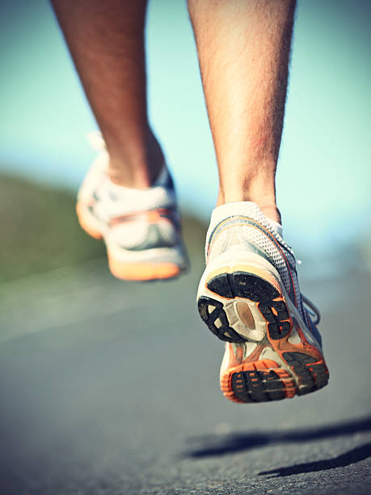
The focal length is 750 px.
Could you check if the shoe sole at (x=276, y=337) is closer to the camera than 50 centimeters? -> no
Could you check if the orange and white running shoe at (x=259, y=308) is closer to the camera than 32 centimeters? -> no
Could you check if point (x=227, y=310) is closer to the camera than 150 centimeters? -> yes
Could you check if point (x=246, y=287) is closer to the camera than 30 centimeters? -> no
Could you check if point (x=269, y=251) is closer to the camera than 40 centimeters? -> no
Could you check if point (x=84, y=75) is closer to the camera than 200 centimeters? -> yes
